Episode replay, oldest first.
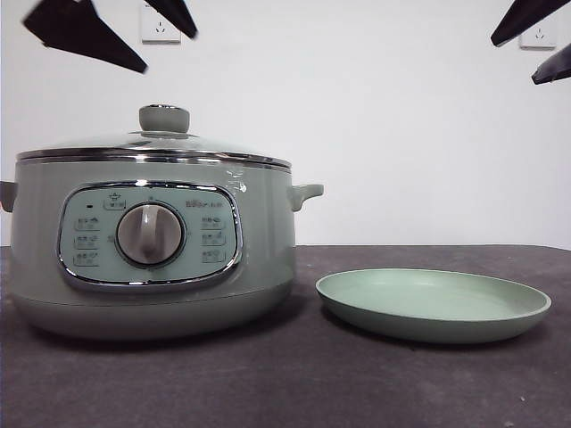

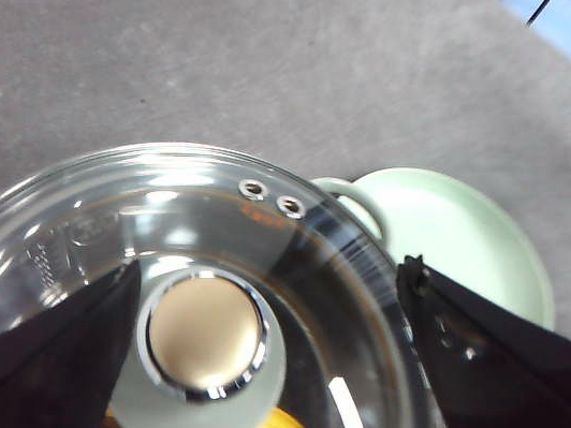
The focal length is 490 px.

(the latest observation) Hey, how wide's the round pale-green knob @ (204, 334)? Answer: About 4.0 cm across.
